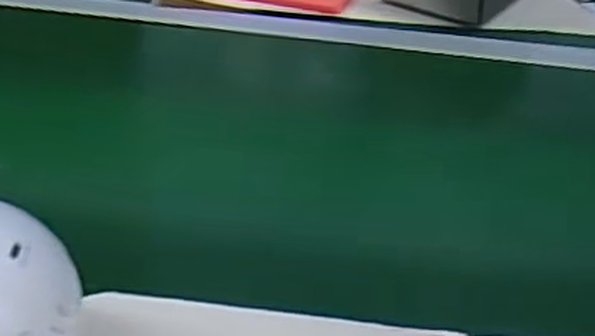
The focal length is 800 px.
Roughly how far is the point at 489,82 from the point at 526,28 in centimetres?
31.8

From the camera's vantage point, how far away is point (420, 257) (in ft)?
3.856

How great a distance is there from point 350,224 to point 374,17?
18.63 inches

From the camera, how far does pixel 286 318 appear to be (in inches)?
18.08

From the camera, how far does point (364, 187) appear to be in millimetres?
1227

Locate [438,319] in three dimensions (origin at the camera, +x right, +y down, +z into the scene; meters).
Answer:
(0.204, 0.219, 1.155)

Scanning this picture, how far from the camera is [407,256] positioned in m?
1.182

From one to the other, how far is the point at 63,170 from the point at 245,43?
340mm

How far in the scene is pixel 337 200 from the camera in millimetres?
1242

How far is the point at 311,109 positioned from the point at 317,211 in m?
0.160

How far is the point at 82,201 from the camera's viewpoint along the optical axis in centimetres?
126.2

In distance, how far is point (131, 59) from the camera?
127.1 cm

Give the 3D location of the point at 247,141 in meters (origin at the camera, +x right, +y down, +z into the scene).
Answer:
(-0.078, -0.043, 1.274)

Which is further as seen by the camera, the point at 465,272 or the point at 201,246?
the point at 201,246

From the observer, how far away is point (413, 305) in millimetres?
1172

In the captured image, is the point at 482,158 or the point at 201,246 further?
the point at 201,246

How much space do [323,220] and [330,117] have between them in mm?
162

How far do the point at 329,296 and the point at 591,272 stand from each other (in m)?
0.392

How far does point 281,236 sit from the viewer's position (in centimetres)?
125.9

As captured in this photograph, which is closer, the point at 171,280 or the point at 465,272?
the point at 465,272

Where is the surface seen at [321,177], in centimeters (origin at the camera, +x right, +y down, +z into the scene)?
(3.9, 1.4, 125.1)
